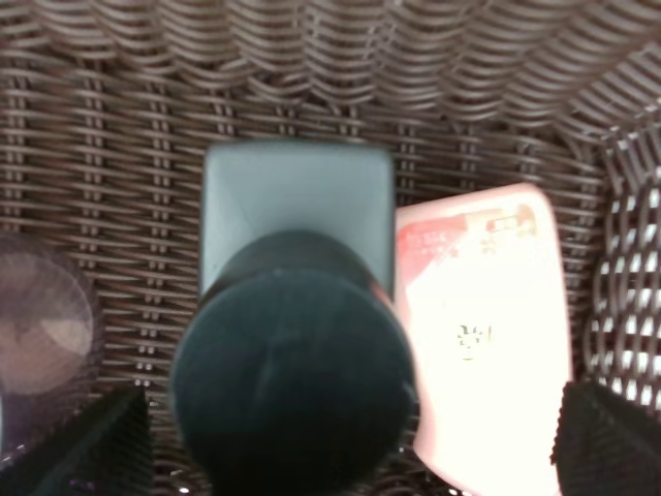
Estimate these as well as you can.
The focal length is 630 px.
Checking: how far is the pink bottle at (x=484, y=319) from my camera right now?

18.0 centimetres.

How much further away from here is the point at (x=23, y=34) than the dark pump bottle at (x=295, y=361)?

11.6 centimetres.

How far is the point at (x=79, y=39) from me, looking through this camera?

19.4 centimetres.

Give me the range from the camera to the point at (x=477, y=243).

17.9 centimetres.

